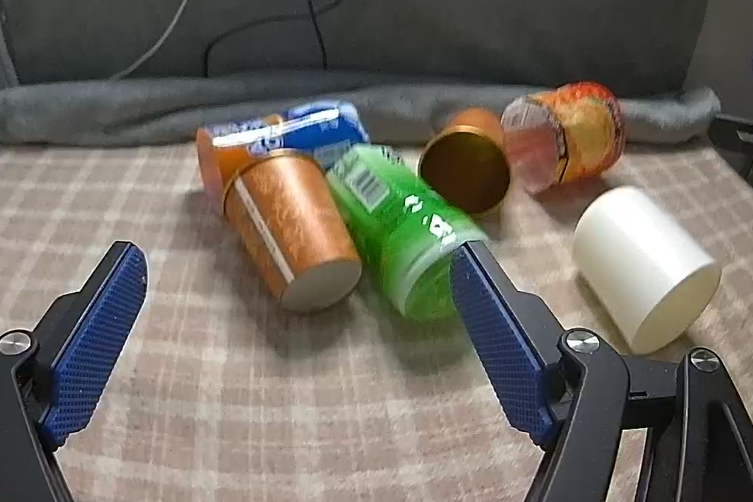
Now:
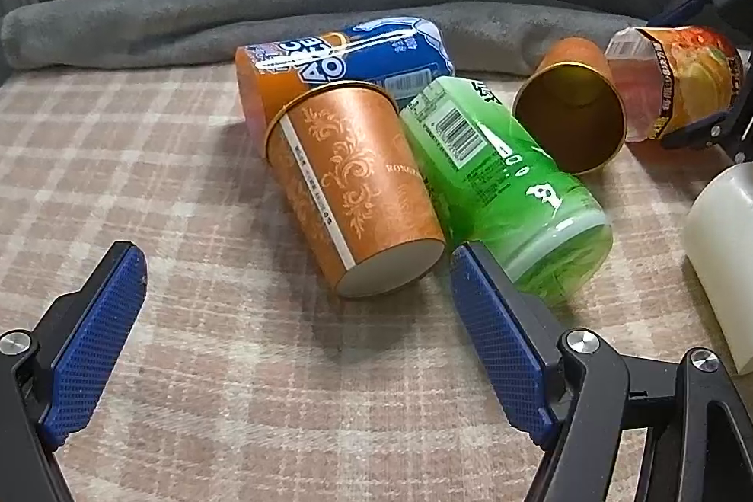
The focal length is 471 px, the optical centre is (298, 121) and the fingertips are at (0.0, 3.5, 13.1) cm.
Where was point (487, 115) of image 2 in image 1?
[393, 172]
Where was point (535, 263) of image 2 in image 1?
[424, 271]
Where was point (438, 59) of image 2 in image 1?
[356, 134]
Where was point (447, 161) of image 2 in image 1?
[360, 207]
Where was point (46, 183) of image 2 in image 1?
[40, 237]
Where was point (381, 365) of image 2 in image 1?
[321, 359]
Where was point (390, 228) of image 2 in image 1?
[318, 250]
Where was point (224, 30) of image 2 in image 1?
[183, 115]
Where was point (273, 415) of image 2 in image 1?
[240, 398]
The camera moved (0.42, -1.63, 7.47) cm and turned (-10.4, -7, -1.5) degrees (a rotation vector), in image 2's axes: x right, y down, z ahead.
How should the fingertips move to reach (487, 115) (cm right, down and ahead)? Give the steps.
Match in image 1: (393, 172)
Lens distortion: too large to triangulate
Depth ≈ 21.4 cm
Right of the camera ≈ 9.1 cm
Down from the camera ≈ -0.3 cm
Offset = (right, down, depth) - fingertips = (9.1, -0.3, 21.4) - (0.0, 3.5, 13.1) = (9.1, -3.8, 8.3) cm
Between the fingers? no
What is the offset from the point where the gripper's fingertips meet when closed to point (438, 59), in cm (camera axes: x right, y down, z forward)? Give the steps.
Match in image 1: (356, 134)
Lens distortion: too large to triangulate
Depth ≈ 26.8 cm
Right of the camera ≈ 8.3 cm
Down from the camera ≈ -3.7 cm
Offset = (right, down, depth) - fingertips = (8.3, -3.7, 26.8) - (0.0, 3.5, 13.1) = (8.3, -7.2, 13.7) cm
Between the fingers? no
